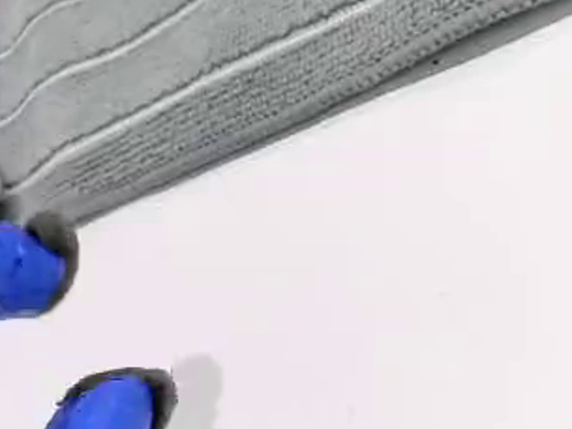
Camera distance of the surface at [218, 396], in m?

Its depth is about 0.157 m.

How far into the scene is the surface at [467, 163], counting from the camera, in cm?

Estimated at 14.6 cm.

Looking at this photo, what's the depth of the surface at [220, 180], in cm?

The surface at [220, 180] sits about 17.7 cm away.

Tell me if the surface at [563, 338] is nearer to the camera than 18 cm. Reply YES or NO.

YES

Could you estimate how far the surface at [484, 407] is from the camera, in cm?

It's 12.9 cm away.

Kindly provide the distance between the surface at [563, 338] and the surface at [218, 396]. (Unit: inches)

The distance is about 2.5 in.

